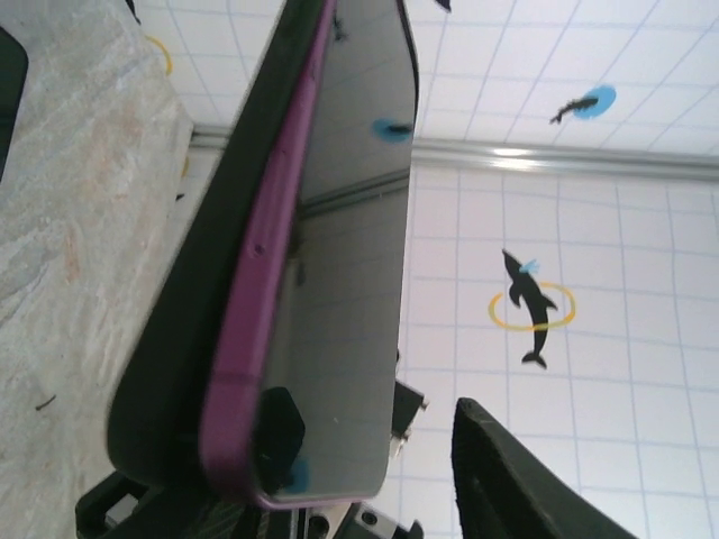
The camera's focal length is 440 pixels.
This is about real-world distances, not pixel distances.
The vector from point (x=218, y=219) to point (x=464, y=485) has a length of 0.068 m.
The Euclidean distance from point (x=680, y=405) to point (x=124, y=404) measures 0.791 m.
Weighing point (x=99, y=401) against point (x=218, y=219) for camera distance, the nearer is point (x=218, y=219).
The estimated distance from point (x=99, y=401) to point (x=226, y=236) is 0.538 m.
